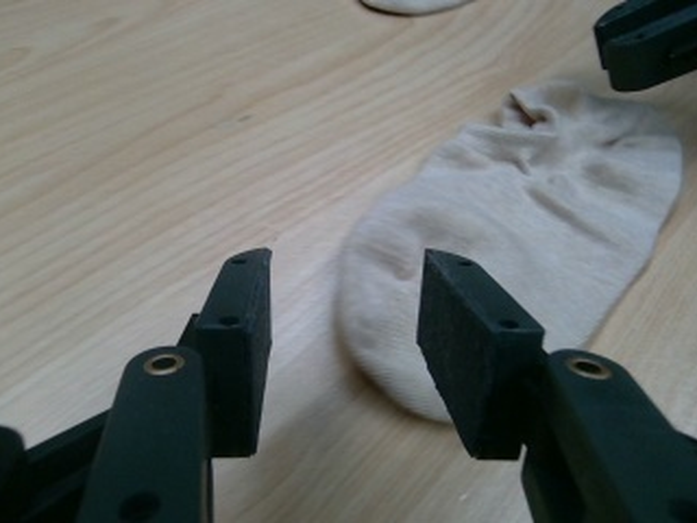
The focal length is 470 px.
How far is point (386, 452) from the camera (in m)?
0.12
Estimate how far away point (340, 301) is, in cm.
15.0
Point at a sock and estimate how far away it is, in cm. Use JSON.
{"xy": [539, 195], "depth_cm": 17.4}
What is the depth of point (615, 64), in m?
0.19
